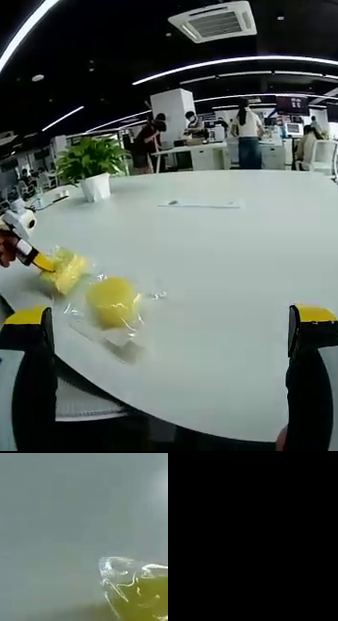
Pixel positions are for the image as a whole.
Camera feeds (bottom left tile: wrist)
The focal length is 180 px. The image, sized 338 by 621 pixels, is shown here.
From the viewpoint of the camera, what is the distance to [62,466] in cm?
18.0

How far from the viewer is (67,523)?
0.506ft

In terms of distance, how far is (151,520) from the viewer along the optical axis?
0.22 meters

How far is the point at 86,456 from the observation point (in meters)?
0.21

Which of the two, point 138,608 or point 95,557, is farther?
point 95,557

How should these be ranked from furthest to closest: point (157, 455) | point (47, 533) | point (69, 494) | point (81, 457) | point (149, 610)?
point (157, 455)
point (81, 457)
point (69, 494)
point (47, 533)
point (149, 610)

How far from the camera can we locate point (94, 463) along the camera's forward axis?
8.24 inches

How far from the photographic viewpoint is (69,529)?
0.500 feet

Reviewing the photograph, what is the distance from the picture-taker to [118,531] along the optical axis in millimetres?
180

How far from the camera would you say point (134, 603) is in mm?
99

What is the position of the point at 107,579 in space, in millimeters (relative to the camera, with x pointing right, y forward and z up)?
(18, 146, -34)

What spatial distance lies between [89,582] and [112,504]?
3.63 inches

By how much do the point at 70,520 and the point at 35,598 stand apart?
0.07 meters

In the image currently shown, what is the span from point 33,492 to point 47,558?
0.06 meters

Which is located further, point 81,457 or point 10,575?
point 81,457

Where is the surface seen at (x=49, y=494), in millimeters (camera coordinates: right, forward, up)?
(-32, 157, 36)
